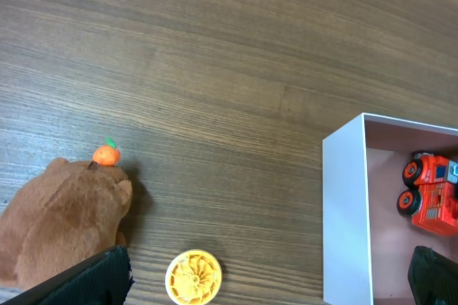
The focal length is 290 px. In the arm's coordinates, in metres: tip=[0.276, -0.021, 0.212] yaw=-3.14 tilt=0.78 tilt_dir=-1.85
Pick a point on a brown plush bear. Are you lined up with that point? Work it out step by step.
Brown plush bear: pixel (57, 225)
Spot straight below the gripper: (211, 248)
Offset right in the image ≈ -0.114 m
Offset up in the image ≈ 0.015 m
Image right, in the arm's axes = (cos(yaw), sin(yaw)) = (cos(-3.14), sin(-3.14)) = (-1.000, -0.002)
Image up, in the arm's axes = (-sin(yaw), cos(yaw)) = (0.002, -1.000)
Move = offset right × image right + offset up × image up = -0.114 × (-1.000, -0.002) + 0.015 × (0.002, -1.000) = (0.114, -0.015) m
Goal = tip + move = (0.276, -0.021) + (0.114, -0.015) = (0.390, -0.036) m
Distance to move = √(0.114² + (-0.015)²) = 0.115 m
Lined up (within 0.02 m)? 0.115 ≥ 0.02, so no
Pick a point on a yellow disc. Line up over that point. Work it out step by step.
Yellow disc: pixel (193, 279)
Spot straight below the gripper: (211, 248)
Offset right in the image ≈ -0.017 m
Offset up in the image ≈ -0.028 m
Image right, in the arm's axes = (cos(yaw), sin(yaw)) = (cos(-3.14), sin(-3.14)) = (-1.000, -0.002)
Image up, in the arm's axes = (-sin(yaw), cos(yaw)) = (0.002, -1.000)
Move = offset right × image right + offset up × image up = -0.017 × (-1.000, -0.002) + (-0.028) × (0.002, -1.000) = (0.017, 0.028) m
Goal = tip + move = (0.276, -0.021) + (0.017, 0.028) = (0.293, 0.007) m
Distance to move = √(0.017² + 0.028²) = 0.033 m
Already lined up (within 0.02 m)? 0.033 ≥ 0.02, so no
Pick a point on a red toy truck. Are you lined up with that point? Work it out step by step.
Red toy truck: pixel (427, 202)
Spot straight below the gripper: (211, 248)
Offset right in the image ≈ 0.248 m
Offset up in the image ≈ 0.055 m
Image right, in the arm's axes = (cos(yaw), sin(yaw)) = (cos(-3.14), sin(-3.14)) = (-1.000, -0.002)
Image up, in the arm's axes = (-sin(yaw), cos(yaw)) = (0.002, -1.000)
Move = offset right × image right + offset up × image up = 0.248 × (-1.000, -0.002) + 0.055 × (0.002, -1.000) = (-0.248, -0.055) m
Goal = tip + move = (0.276, -0.021) + (-0.248, -0.055) = (0.028, -0.076) m
Distance to move = √((-0.248)² + (-0.055)²) = 0.254 m
Lined up (within 0.02 m)? 0.254 ≥ 0.02, so no
